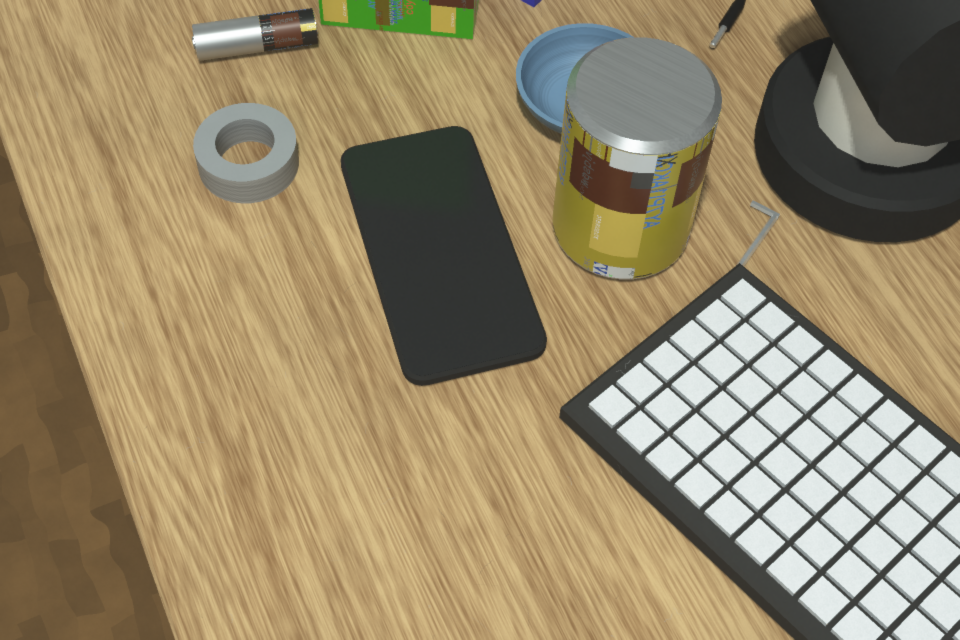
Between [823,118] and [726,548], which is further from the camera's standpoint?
[823,118]

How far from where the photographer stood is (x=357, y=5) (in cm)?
81.3

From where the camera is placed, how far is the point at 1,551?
5.351 ft

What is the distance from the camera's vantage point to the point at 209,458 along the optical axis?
672mm

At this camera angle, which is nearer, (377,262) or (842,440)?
(842,440)

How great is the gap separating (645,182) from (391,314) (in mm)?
146

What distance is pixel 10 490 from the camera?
1674mm

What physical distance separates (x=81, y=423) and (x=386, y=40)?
1043mm

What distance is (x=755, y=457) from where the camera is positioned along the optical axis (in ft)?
2.167

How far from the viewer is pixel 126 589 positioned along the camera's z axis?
1.609 metres

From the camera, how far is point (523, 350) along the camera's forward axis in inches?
27.56

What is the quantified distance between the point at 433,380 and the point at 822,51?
0.961 feet

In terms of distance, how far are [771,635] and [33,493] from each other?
1.238 m

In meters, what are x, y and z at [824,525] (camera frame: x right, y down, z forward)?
(0.159, 0.095, 0.645)

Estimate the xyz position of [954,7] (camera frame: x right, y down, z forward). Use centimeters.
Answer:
(21.2, -13.9, 62.3)

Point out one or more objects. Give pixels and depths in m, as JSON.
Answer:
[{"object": "hex key", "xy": [762, 233], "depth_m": 0.749}, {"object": "phone", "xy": [441, 256], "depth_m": 0.730}]

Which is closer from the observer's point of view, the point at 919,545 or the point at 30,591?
the point at 919,545

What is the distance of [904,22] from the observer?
0.637m
